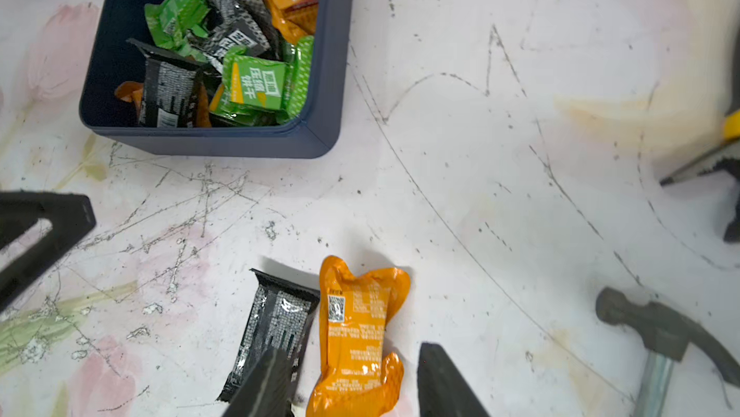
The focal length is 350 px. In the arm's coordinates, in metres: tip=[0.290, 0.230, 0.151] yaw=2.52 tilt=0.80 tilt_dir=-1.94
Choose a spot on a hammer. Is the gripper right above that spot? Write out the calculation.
Hammer: pixel (664, 327)
Spot straight below the gripper: (403, 321)
Offset right in the picture: about 0.131 m
Offset up in the picture: about 0.002 m
Picture right, in the arm's axes = (cos(yaw), sin(yaw)) = (cos(2.52), sin(2.52)) = (-0.813, 0.582)
Picture up, in the arm's axes = (-sin(yaw), cos(yaw)) = (-0.582, -0.813)
Move = offset right * picture right + offset up * picture up = 0.131 * (-0.813, 0.582) + 0.002 * (-0.582, -0.813) = (-0.108, 0.075) m
Target = tip + move = (0.290, 0.230) + (-0.108, 0.075) = (0.182, 0.305) m
Distance to move = sqrt((-0.108)^2 + 0.075^2) = 0.131 m
Lined up (within 0.02 m)? 0.131 >= 0.02, so no
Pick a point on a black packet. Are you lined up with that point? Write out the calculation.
Black packet: pixel (282, 314)
Spot straight below the gripper: (403, 321)
Offset right in the picture: about -0.077 m
Offset up in the picture: about 0.003 m
Picture right, in the arm's axes = (cos(yaw), sin(yaw)) = (cos(2.52), sin(2.52)) = (-0.813, 0.582)
Picture up, in the arm's axes = (-sin(yaw), cos(yaw)) = (-0.582, -0.813)
Move = offset right * picture right + offset up * picture up = -0.077 * (-0.813, 0.582) + 0.003 * (-0.582, -0.813) = (0.061, -0.047) m
Target = tip + move = (0.290, 0.230) + (0.061, -0.047) = (0.351, 0.183) m
Distance to move = sqrt(0.061^2 + (-0.047)^2) = 0.077 m
Lined up (within 0.02 m)? 0.077 >= 0.02, so no
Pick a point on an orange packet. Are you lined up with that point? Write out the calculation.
Orange packet: pixel (355, 392)
Spot straight below the gripper: (403, 321)
Offset right in the picture: about -0.027 m
Offset up in the picture: about -0.035 m
Picture right, in the arm's axes = (cos(yaw), sin(yaw)) = (cos(2.52), sin(2.52)) = (-0.813, 0.582)
Picture up, in the arm's axes = (-sin(yaw), cos(yaw)) = (-0.582, -0.813)
Move = offset right * picture right + offset up * picture up = -0.027 * (-0.813, 0.582) + (-0.035) * (-0.582, -0.813) = (0.042, 0.013) m
Target = tip + move = (0.290, 0.230) + (0.042, 0.013) = (0.332, 0.243) m
Distance to move = sqrt(0.042^2 + 0.013^2) = 0.044 m
Lined up (within 0.02 m)? 0.044 >= 0.02, so no
